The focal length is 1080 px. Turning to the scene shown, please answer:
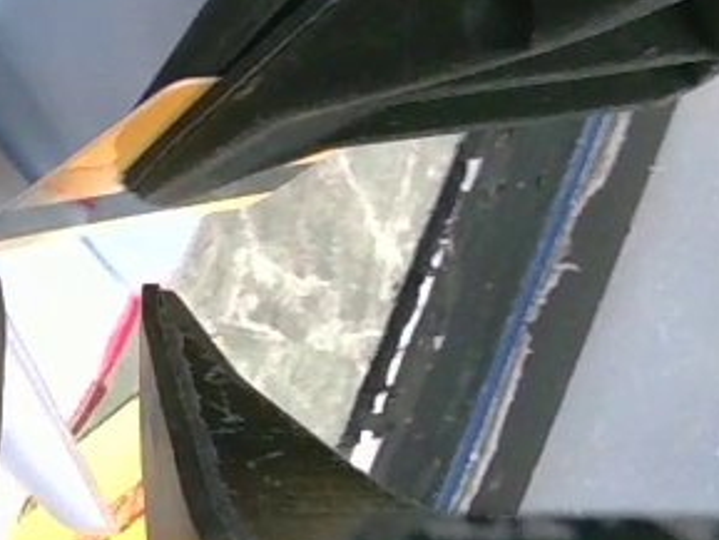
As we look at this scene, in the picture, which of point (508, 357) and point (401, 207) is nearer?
point (401, 207)

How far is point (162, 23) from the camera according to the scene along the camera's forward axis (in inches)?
7.80

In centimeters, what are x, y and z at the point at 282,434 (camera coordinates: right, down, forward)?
(-0.7, 1.4, 9.6)

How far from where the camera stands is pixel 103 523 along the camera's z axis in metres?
0.228

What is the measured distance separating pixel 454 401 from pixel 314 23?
0.794ft

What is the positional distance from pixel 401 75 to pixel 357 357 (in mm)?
189

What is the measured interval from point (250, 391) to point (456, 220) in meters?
0.215

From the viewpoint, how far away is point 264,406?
0.102 meters

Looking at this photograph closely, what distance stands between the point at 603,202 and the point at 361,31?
27.9cm

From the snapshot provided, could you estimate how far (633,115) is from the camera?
1.244 ft

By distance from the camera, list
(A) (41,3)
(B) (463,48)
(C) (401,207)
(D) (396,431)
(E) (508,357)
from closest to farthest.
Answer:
(B) (463,48) < (A) (41,3) < (C) (401,207) < (D) (396,431) < (E) (508,357)

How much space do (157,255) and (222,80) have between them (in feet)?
0.285

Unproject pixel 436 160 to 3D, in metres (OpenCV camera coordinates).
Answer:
(0.019, -0.030, 0.299)

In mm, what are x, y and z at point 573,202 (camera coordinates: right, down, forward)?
(65, -22, 365)

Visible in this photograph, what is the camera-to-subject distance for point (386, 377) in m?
0.313

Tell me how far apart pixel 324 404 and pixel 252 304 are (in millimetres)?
51

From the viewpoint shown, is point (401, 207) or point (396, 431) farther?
point (396, 431)

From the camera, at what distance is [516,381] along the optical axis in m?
0.373

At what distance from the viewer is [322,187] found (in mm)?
260

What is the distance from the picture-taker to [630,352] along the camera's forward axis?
45.4cm

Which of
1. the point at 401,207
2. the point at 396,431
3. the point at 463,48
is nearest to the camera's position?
the point at 463,48

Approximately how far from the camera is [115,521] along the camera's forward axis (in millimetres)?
235

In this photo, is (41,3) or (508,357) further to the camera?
(508,357)
